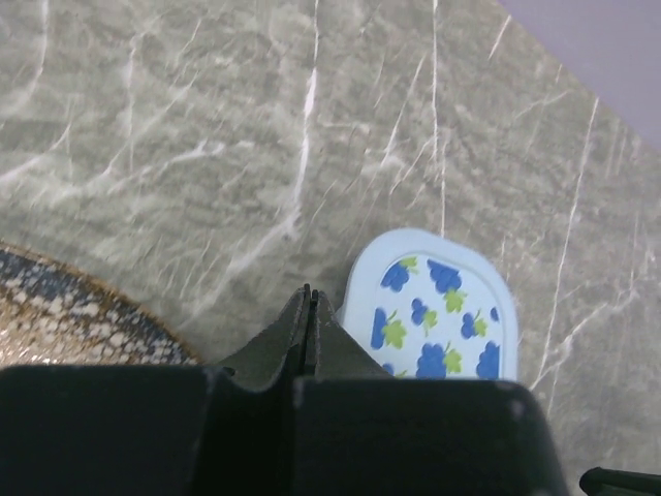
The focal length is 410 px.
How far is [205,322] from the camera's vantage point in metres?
0.18

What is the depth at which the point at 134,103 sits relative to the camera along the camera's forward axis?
180 mm

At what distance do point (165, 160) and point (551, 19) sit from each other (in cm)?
36.3

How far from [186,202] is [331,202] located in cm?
7.9

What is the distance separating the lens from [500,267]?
29.9 centimetres

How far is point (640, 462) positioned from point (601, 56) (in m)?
0.38

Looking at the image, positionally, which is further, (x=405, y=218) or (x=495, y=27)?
(x=495, y=27)

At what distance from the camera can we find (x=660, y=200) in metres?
0.47

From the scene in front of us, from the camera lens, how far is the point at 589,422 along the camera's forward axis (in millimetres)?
332

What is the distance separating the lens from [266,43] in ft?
0.72

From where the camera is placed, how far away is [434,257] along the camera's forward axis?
0.20 meters

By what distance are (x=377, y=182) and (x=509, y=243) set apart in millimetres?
130

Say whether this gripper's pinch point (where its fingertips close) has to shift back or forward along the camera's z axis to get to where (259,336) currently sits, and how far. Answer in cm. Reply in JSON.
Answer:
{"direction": "back", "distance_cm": 5.1}

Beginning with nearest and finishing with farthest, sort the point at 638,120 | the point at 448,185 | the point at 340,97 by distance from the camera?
the point at 340,97
the point at 448,185
the point at 638,120

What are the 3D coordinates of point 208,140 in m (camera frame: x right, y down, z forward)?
(-0.059, -0.054, 0.195)

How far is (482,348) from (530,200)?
0.609 feet

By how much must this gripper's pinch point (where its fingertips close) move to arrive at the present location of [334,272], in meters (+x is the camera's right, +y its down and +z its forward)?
(0.009, -0.006, 0.073)

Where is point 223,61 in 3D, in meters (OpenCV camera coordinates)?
(-0.054, -0.097, 0.206)

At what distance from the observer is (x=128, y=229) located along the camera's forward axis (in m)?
0.17

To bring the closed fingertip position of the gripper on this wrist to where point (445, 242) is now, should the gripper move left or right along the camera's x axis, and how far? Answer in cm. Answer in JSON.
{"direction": "right", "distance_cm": 6.5}

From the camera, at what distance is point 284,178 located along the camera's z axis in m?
0.21

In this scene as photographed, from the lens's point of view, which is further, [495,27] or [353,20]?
[495,27]

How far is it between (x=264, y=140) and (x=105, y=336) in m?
0.12

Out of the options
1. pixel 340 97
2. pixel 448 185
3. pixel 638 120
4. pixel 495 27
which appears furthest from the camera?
pixel 638 120

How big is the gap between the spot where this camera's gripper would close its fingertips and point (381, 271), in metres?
0.04

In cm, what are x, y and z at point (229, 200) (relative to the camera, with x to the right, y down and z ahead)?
(-4.8, -2.4, 19.7)

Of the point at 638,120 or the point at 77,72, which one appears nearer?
the point at 77,72
